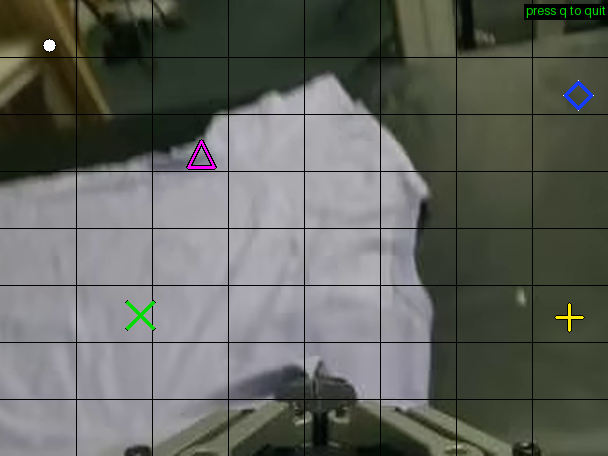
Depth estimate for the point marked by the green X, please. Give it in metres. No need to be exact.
0.42
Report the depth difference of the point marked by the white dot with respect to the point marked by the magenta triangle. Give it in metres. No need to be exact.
0.72
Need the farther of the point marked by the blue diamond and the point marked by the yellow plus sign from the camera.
point marked by the blue diamond
